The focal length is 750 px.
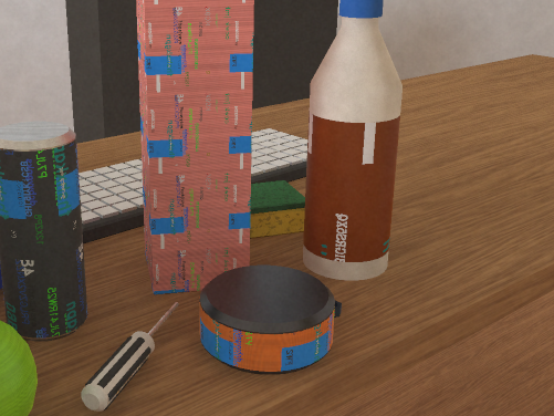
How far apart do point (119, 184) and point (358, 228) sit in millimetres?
262

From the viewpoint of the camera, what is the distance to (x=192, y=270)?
53.8cm

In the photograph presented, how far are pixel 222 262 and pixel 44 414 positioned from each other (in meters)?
0.177

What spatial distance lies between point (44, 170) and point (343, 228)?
0.226 m

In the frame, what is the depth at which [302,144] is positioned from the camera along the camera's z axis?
2.766 feet

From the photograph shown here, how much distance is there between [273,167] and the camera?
0.762m

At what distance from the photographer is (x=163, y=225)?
51.9 centimetres

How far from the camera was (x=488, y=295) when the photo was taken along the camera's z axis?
560mm

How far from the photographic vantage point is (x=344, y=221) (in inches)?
21.80

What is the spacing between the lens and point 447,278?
1.904 feet

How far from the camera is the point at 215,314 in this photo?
0.450 meters

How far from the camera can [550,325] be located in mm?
1889

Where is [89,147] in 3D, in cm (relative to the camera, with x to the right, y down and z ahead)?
(-22.1, -7.1, 86.6)

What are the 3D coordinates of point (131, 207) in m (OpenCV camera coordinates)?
(-0.128, 0.000, 0.648)

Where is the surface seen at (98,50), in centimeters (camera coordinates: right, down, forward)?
(-42.9, -38.0, 176.6)
